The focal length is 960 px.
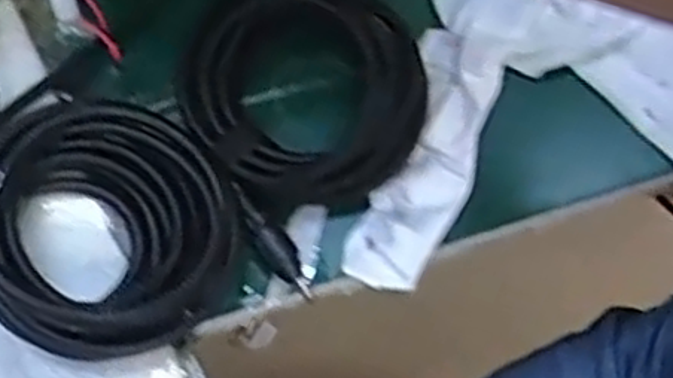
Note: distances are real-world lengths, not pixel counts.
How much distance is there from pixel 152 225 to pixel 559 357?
295 millimetres

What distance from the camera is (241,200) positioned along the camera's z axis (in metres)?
0.465

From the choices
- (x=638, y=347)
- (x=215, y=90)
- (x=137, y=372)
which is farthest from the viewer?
(x=638, y=347)

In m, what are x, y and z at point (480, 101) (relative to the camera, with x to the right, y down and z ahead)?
(0.071, -0.044, 0.485)

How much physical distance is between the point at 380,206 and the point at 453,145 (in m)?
0.048

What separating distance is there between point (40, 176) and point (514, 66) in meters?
0.247

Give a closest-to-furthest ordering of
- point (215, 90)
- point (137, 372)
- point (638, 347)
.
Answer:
point (137, 372) < point (215, 90) < point (638, 347)

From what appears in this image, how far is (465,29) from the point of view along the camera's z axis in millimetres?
505

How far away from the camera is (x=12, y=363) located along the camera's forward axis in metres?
0.435

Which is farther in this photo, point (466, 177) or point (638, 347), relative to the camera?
point (638, 347)

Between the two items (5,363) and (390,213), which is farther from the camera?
(390,213)

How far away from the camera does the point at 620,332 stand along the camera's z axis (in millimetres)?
599

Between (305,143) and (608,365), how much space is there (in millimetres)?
231

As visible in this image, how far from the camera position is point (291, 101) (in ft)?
1.637

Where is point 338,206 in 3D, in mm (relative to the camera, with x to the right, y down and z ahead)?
(1, 8, 479)

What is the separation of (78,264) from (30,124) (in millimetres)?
71

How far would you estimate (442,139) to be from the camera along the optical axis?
0.492 meters

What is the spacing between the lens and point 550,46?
503 mm

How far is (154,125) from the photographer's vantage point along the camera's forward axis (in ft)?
1.486

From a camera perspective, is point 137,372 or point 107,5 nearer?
point 137,372

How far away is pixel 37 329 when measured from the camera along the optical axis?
1.381 feet

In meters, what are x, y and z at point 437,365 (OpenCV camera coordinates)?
(0.110, 0.195, 1.086)
